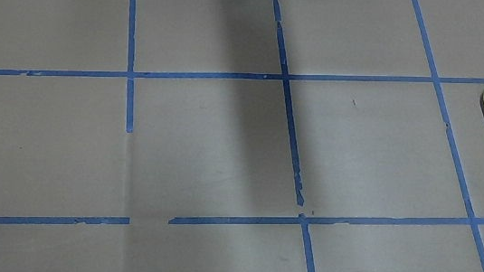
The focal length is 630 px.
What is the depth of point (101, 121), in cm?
92.5
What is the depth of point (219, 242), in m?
0.840
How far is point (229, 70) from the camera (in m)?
0.983
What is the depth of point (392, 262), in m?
0.839
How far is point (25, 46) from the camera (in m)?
0.987
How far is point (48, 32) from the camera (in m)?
0.999
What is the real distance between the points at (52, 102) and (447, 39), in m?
0.645
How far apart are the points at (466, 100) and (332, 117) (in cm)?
21.8
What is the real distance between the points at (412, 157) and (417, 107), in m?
0.087
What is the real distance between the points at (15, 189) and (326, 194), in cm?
43.0
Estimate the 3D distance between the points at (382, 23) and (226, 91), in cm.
29.9
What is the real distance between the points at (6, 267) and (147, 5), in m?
0.472
